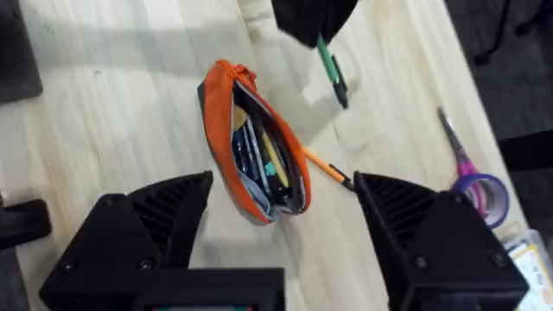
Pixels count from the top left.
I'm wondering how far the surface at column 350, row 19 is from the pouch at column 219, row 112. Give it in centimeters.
About 31.2 cm

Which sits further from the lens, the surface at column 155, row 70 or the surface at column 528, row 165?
The surface at column 528, row 165

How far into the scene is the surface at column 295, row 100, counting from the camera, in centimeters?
About 50.0 cm

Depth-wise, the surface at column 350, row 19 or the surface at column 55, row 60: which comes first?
The surface at column 55, row 60

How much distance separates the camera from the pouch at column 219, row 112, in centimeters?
About 39.5 cm

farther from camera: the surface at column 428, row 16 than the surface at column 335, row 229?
Yes

